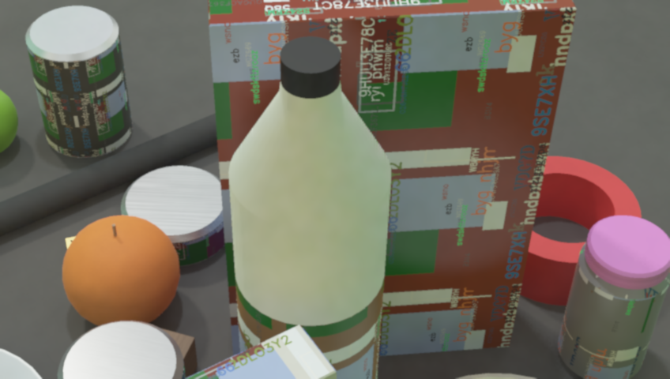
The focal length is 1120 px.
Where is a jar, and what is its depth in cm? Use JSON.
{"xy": [615, 298], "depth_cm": 72.7}
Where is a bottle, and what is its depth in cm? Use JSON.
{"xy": [311, 216], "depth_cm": 57.4}
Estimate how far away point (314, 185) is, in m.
0.570
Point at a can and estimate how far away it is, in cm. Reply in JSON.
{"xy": [181, 209], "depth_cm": 86.4}
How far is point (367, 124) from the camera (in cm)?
65.4
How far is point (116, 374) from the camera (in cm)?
65.8
